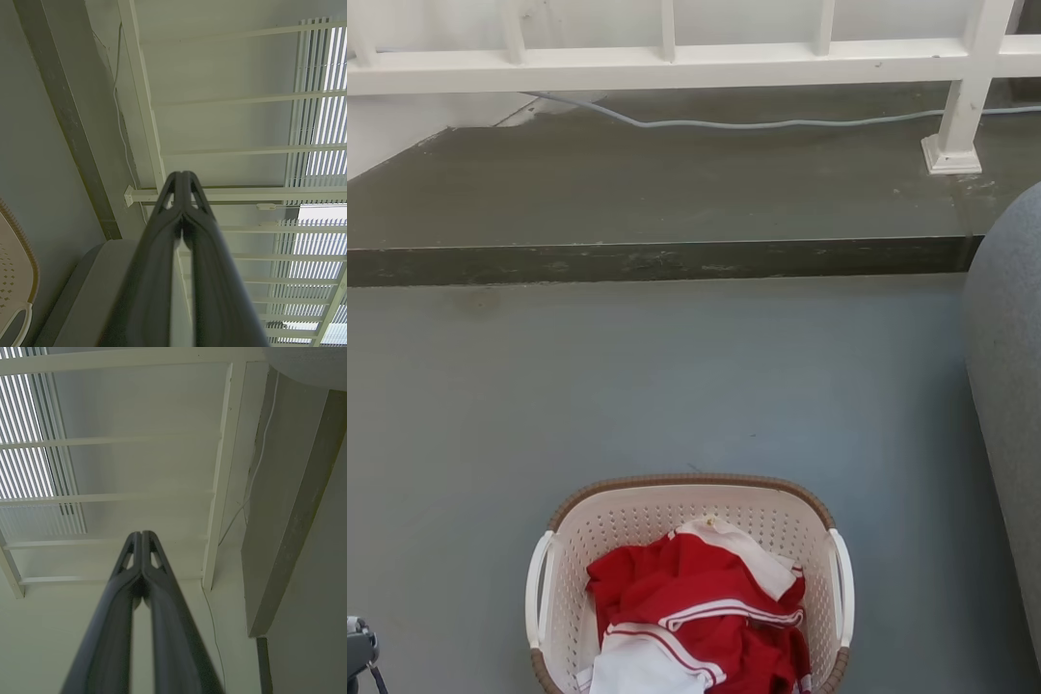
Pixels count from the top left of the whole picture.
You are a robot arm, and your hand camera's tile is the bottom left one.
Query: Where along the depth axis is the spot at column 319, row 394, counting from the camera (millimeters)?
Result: 591
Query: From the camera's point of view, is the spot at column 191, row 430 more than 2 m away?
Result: No.
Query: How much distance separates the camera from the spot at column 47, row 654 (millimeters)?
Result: 917
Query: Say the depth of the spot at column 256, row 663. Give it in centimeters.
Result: 103.4
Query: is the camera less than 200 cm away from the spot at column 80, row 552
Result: Yes.
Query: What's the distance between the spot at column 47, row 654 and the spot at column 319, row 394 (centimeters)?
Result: 127.1
